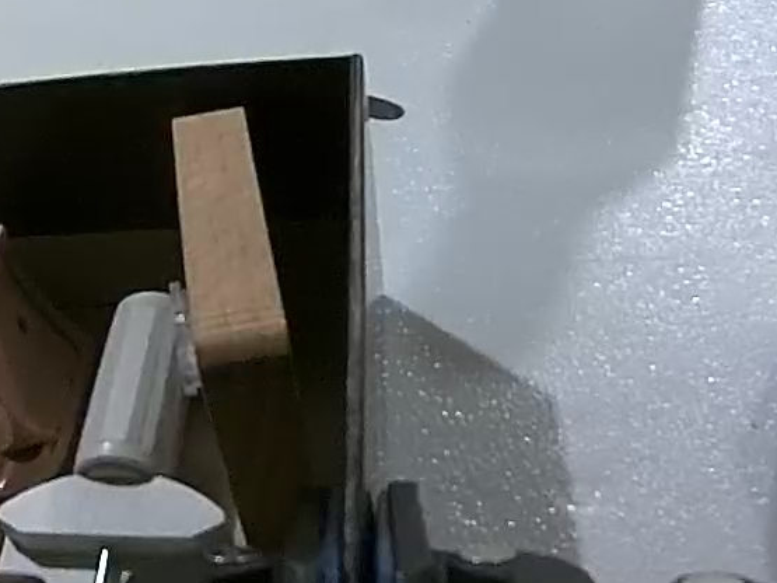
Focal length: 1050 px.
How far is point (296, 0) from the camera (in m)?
0.38
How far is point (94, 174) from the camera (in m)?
0.23
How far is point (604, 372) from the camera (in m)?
0.23
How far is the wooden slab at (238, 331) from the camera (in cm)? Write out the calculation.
True size ≈ 1.5 cm
Edge pixels: (193, 340), (285, 322)
Apparent size = √((285 − 193)² + (340 − 322)²) = 94 px
Depth = focal length × true size ÷ apparent size = 1050 × 1.5 ÷ 94 = 16.8 cm
